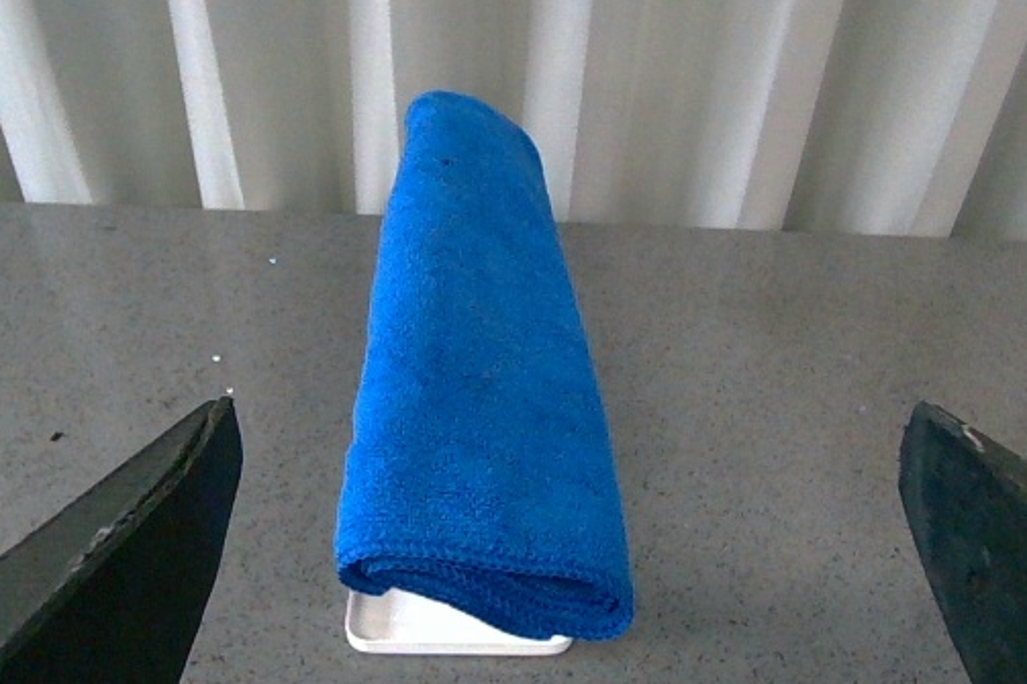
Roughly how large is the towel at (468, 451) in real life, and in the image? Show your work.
Actual size ≈ 30.9 cm
Edge pixels: (424, 95), (494, 654)
Size in pixels = √((494 − 424)² + (654 − 95)²) = 563 px
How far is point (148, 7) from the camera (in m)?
0.669
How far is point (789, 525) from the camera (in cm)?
44.7
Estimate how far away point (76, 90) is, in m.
0.678
